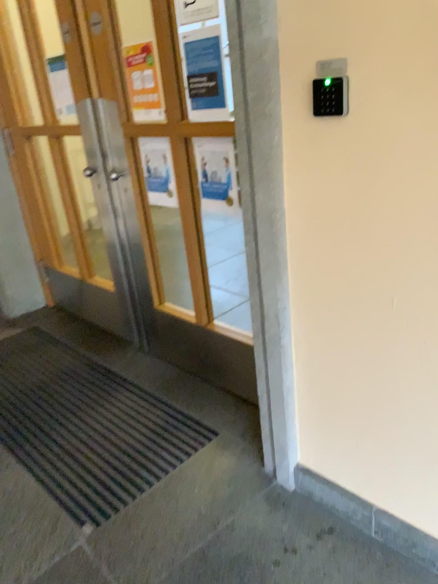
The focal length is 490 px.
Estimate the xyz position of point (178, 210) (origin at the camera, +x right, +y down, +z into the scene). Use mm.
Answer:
(-174, -330, 2123)

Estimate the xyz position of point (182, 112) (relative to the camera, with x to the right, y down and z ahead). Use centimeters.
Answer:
(-14, -68, 189)

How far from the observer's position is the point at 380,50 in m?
1.04

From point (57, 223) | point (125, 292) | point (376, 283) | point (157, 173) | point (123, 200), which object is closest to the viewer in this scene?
point (376, 283)

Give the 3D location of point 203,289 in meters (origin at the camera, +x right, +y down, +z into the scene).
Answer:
(-0.07, 0.02, 2.18)

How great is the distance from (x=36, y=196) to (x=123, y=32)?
4.79ft

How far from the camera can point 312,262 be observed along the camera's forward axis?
4.51 ft

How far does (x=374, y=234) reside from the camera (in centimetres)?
120

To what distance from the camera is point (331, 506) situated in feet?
5.31

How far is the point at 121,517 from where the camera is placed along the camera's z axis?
5.54 ft

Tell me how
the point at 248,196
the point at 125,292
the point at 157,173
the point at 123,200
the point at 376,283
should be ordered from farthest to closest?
the point at 125,292 > the point at 123,200 > the point at 157,173 > the point at 248,196 > the point at 376,283

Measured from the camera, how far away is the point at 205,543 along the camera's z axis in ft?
5.13

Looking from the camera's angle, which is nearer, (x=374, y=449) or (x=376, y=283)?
(x=376, y=283)

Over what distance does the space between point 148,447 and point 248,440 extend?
1.36ft

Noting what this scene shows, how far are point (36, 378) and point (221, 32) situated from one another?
1.94m

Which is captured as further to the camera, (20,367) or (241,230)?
(20,367)

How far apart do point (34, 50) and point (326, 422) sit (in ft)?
7.56

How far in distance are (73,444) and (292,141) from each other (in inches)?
61.1

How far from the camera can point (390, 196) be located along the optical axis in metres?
1.14

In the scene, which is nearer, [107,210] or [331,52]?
[331,52]

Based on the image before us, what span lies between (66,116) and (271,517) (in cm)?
242

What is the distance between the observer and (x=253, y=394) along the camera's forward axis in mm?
2166

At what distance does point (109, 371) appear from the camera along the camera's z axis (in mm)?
2600
